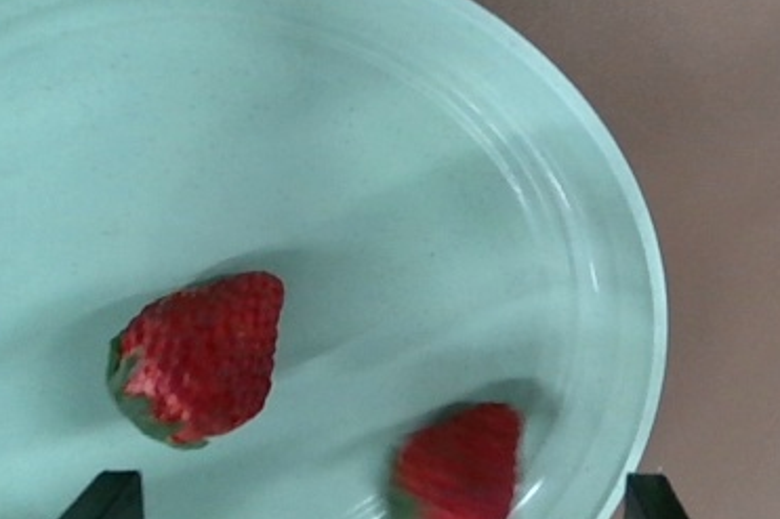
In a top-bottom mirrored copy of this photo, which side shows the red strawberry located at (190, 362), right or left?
left

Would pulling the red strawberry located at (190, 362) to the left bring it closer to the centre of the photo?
no

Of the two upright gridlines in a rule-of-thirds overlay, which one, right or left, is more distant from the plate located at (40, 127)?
right

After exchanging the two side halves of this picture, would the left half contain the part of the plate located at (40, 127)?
no

